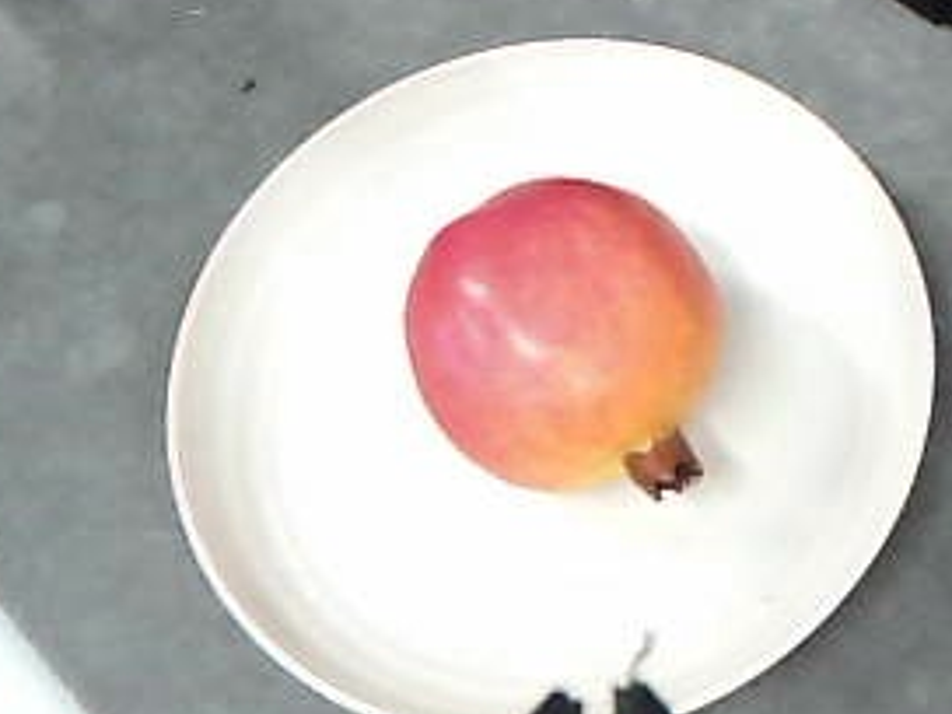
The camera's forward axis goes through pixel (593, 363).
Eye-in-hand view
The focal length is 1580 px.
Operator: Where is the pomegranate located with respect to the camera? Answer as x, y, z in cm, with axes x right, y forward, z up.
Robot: (-0.8, 37.3, 1.5)
